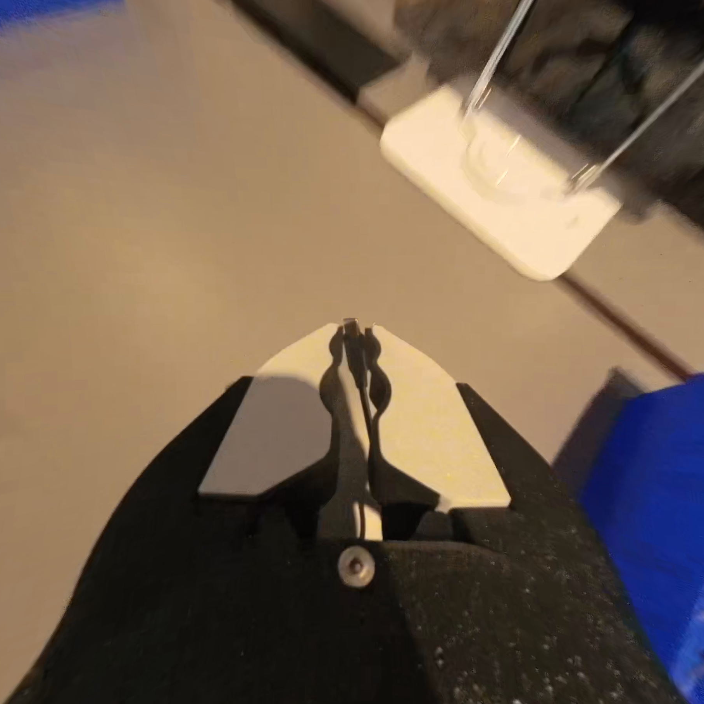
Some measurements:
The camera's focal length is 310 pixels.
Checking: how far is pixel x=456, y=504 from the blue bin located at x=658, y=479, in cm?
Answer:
19.0 centimeters
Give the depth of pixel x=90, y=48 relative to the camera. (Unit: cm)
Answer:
30.4 centimeters
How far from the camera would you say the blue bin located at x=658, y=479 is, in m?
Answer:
0.173 meters
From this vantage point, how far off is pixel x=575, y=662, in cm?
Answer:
4.0 centimeters
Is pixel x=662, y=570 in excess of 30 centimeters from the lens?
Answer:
nope
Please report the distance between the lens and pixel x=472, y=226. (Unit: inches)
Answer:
11.6 inches
